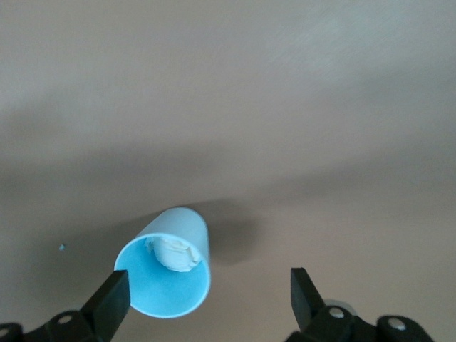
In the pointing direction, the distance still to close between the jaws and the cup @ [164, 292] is 0.074 metres.
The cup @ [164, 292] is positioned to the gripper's left.
